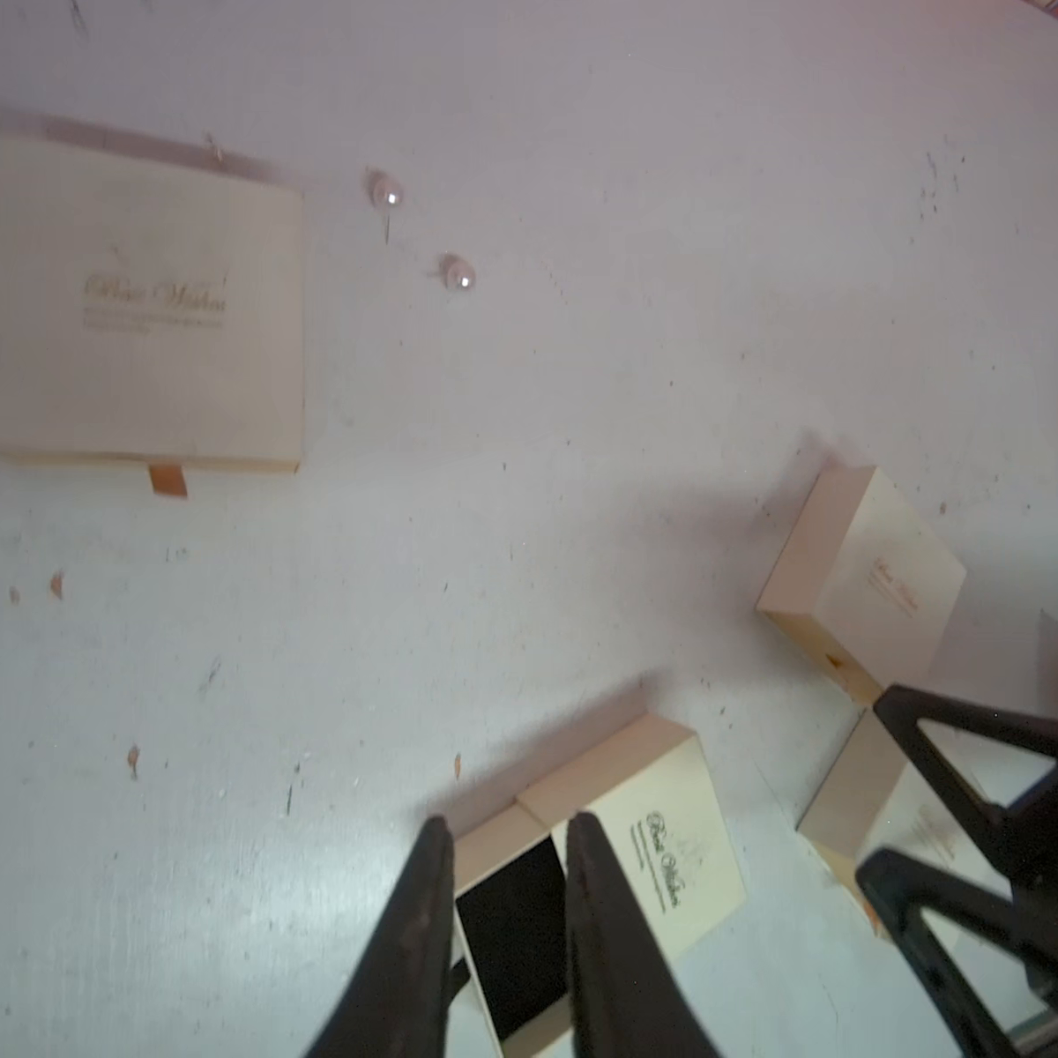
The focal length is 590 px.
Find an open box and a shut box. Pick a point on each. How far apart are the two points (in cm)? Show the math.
Open box: pixel (649, 826), depth ≈ 25.2 cm
Shut box: pixel (142, 293), depth ≈ 19.0 cm
Offset in the image plane ≈ 26.1 cm
Depth offset = 25.2 - 19.0 = 6.2 cm
Total distance = sqrt(offset in the image plane^2 + depth offset^2) = sqrt(26.1^2 + 6.2^2) = 26.8 cm
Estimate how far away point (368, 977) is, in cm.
6.5
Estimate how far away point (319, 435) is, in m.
0.243
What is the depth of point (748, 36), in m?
0.352
